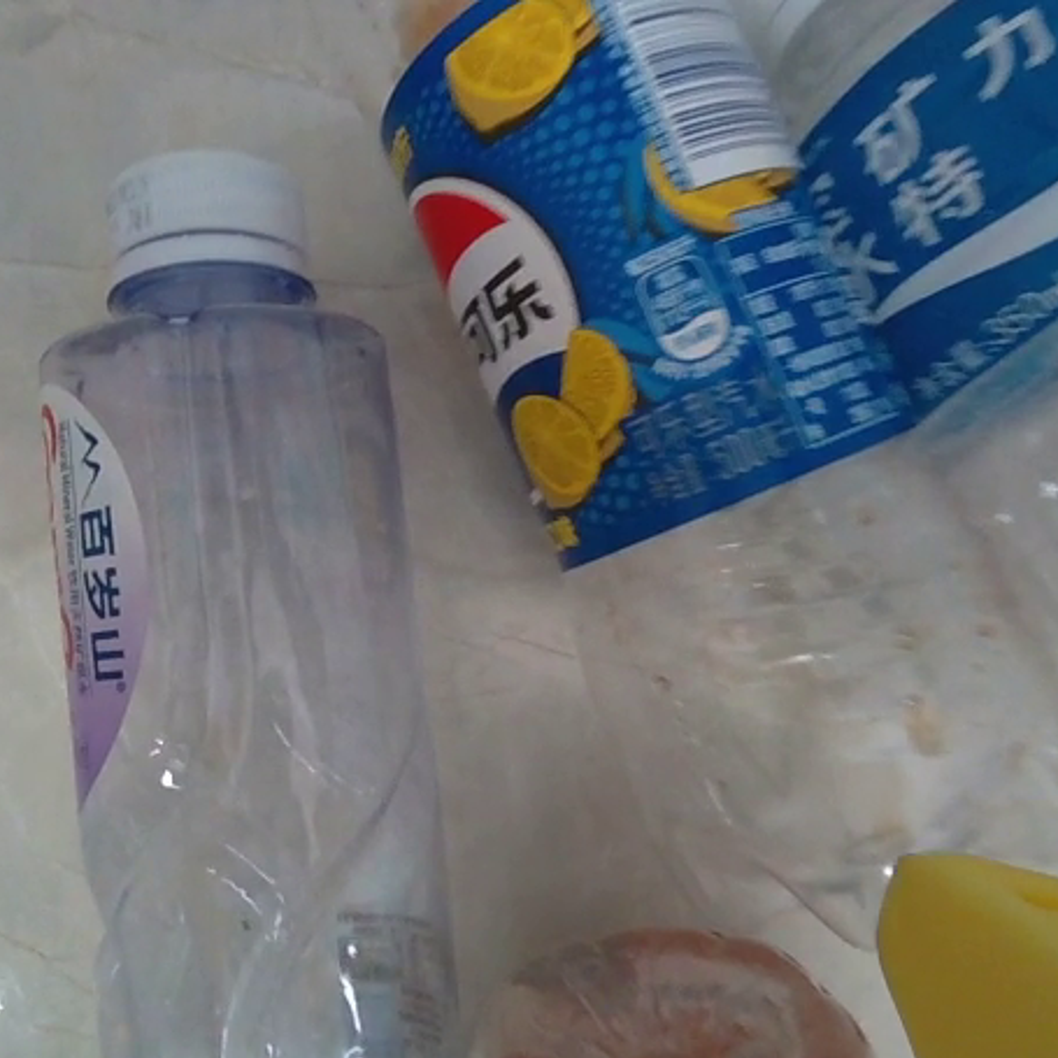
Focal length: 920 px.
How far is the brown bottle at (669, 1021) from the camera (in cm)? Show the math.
Physical size ≈ 5.5 cm
Edges: (484, 1021), (856, 1021)
Size in the image = 856 - 484 = 372 px
Depth = focal length · physical size / size in the image = 920 · 5.5 / 372 = 13.6 cm
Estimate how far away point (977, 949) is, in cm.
7.8
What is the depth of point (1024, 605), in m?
0.127
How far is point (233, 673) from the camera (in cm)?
12.8
